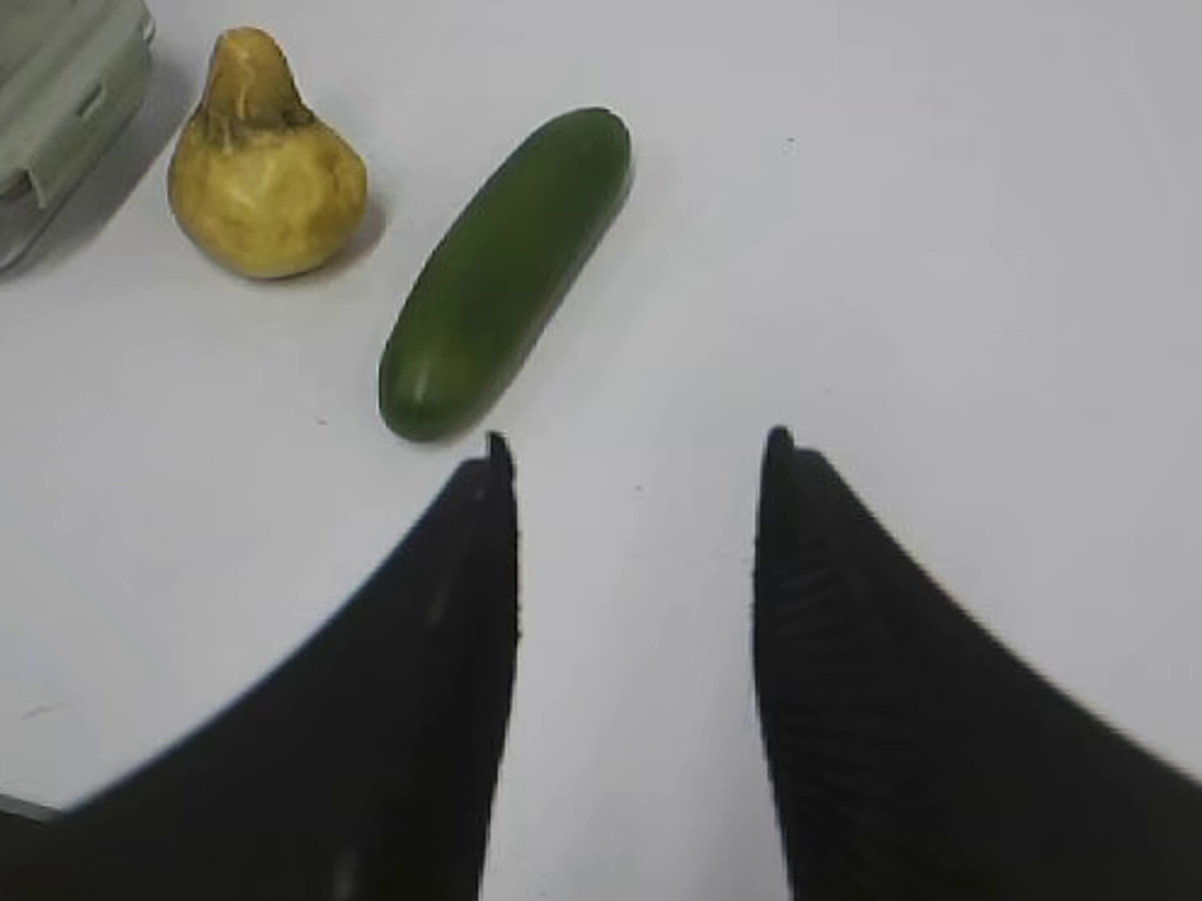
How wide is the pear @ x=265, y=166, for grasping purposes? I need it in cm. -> 6.2 cm.
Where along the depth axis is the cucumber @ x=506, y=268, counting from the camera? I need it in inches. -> 16.9 in.
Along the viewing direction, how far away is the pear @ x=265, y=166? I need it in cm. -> 42.4 cm.
